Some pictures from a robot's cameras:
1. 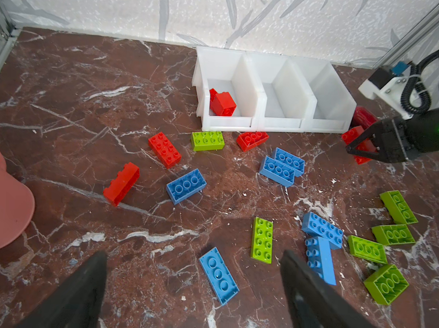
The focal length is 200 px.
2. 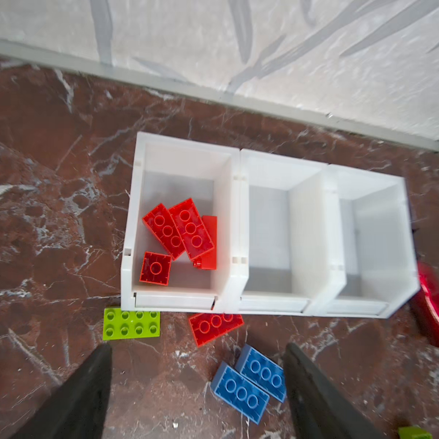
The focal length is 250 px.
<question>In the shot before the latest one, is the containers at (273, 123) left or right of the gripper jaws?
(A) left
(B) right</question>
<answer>(B) right</answer>
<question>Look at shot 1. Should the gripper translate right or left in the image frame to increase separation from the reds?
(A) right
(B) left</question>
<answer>(B) left</answer>
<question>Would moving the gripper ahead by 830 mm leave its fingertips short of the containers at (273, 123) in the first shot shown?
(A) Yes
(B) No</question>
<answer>(B) No</answer>
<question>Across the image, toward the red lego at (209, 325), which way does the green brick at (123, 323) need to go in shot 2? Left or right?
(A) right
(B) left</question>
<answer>(A) right</answer>
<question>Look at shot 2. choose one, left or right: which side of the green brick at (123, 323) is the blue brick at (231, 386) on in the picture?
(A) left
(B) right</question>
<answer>(B) right</answer>
